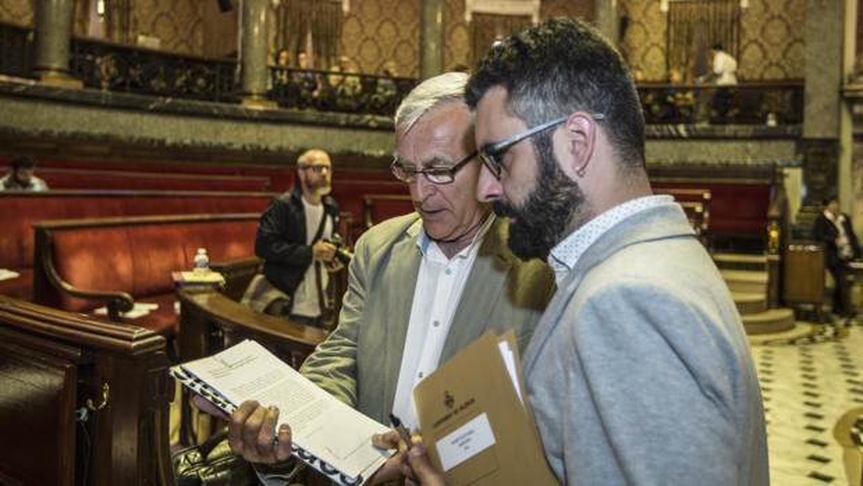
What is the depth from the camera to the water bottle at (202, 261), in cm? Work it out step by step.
Edge pixels: (202, 247), (201, 274)
Actual span parallel to the image plane ~ 12.1 cm
Span in pixels = sqrt((202 - 201)**2 + (274 - 247)**2) = 27 px
Focal length ~ 750 px
Depth = focal length * actual span / span in pixels = 750 * 12.1 / 27 = 336.1 cm
